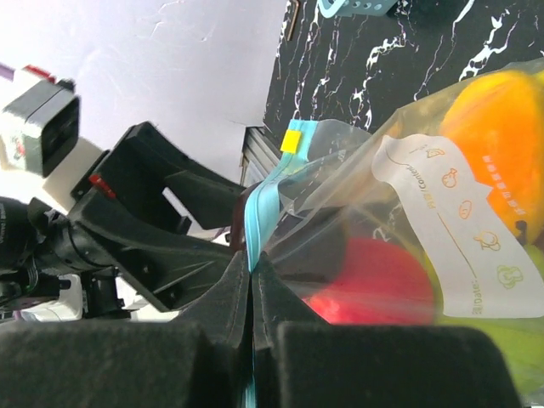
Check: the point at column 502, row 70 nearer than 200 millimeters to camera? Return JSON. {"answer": false}
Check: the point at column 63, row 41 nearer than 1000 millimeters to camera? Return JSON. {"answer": true}
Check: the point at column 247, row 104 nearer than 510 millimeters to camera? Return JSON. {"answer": false}
